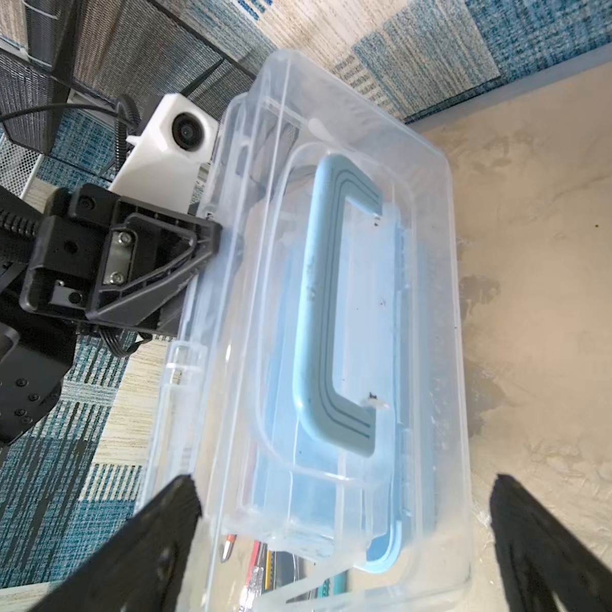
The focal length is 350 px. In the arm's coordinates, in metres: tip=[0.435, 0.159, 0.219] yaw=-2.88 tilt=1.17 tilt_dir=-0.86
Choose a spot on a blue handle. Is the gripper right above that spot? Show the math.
Blue handle: pixel (339, 422)
Spot straight below the gripper: (562, 502)
Offset right in the picture ≈ -0.027 m
Offset up in the picture ≈ 0.027 m
Picture right, in the arm's axes = (cos(yaw), sin(yaw)) = (cos(-2.88), sin(-2.88)) = (-0.966, -0.259)
Picture up, in the arm's axes = (-sin(yaw), cos(yaw)) = (0.259, -0.966)
Move = offset right × picture right + offset up × picture up = -0.027 × (-0.966, -0.259) + 0.027 × (0.259, -0.966) = (0.033, -0.019) m
New position = tip + move = (0.435, 0.159) + (0.033, -0.019) = (0.468, 0.140) m
Distance to move = √(0.033² + (-0.019)²) = 0.038 m
Lined up (within 0.02 m)? 0.038 ≥ 0.02, so no
